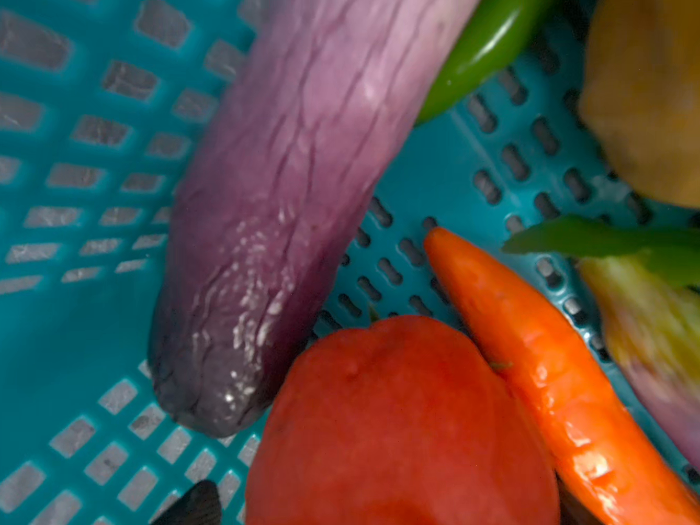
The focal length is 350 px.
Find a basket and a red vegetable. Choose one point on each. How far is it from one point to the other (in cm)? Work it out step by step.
Basket: at (41, 107), depth: about 5.2 cm
Red vegetable: at (403, 497), depth: about 6.0 cm
Offset across the image: about 7.9 cm
Depth offset = 6.0 - 5.2 = 0.8 cm
Straight-line distance = sqrt(offset across the image^2 + depth offset^2) = sqrt(7.9^2 + 0.8^2) = 7.9 cm
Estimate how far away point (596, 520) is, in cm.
7.3
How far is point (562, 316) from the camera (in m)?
0.090
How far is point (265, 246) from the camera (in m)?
0.068
